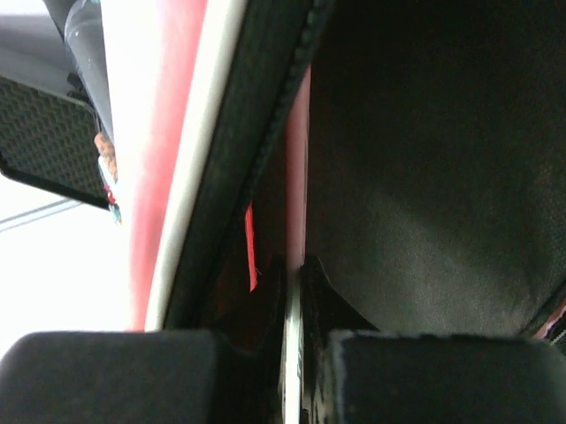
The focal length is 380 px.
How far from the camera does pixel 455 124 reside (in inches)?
5.64

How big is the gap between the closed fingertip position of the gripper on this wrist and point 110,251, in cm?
90.9

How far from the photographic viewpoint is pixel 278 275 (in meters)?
0.118

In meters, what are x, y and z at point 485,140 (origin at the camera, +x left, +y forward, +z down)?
(-0.074, 0.137, -0.026)

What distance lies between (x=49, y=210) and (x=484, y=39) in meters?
1.019

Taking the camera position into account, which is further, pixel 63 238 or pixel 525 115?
pixel 63 238

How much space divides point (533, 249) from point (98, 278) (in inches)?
37.40

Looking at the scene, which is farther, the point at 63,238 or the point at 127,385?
the point at 63,238

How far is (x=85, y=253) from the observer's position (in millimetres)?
927

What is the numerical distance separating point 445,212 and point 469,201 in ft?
0.045

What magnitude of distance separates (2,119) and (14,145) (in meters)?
0.069

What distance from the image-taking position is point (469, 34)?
12.5 cm

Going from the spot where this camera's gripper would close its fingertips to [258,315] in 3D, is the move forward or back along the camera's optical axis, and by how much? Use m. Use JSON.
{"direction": "back", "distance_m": 0.062}

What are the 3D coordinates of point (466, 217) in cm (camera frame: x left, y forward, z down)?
(-7.7, 15.8, 0.2)

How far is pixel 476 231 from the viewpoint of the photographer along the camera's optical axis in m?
0.157

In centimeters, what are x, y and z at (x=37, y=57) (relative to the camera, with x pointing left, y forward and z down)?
(31.3, 49.7, -19.7)

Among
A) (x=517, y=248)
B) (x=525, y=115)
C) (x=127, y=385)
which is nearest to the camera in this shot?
(x=127, y=385)

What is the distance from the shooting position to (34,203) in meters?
0.898

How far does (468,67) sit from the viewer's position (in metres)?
0.130

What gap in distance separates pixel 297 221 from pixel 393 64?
81 mm

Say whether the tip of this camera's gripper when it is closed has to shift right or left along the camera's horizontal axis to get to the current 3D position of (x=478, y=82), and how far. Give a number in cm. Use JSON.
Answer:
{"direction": "right", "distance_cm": 6.3}

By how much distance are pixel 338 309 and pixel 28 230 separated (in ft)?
3.336

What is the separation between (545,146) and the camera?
0.123 metres

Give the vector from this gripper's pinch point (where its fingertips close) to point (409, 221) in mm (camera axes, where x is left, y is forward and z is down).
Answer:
(-57, 35, -15)

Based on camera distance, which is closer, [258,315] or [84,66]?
[258,315]

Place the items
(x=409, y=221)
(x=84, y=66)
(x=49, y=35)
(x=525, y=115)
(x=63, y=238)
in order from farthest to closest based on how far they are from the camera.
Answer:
1. (x=63, y=238)
2. (x=49, y=35)
3. (x=84, y=66)
4. (x=409, y=221)
5. (x=525, y=115)

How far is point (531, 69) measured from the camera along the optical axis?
116 millimetres
